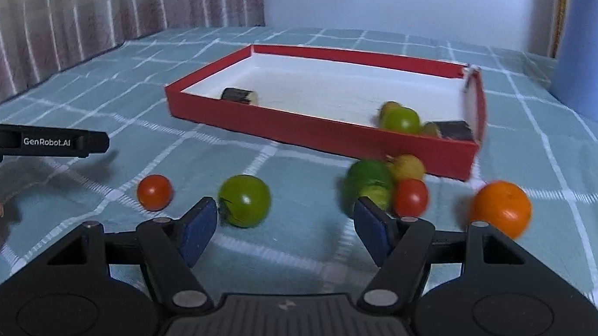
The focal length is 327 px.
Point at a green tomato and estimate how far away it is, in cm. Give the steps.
Position in the image: (245, 200)
Endpoints: (241, 174), (247, 228)
Apparent size = sqrt((247 - 241)^2 + (228 - 174)^2) = 54 px
True size: about 3.4 cm
Depth = focal length * true size / apparent size = 327 * 3.4 / 54 = 20.6 cm
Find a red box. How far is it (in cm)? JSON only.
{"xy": [320, 123], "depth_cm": 25.5}
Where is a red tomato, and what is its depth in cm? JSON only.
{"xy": [155, 192], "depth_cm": 20.9}
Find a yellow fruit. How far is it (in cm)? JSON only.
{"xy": [408, 166], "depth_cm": 20.9}
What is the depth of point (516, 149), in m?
0.250
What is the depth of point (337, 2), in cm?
118.8
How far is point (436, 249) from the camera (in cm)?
8.2
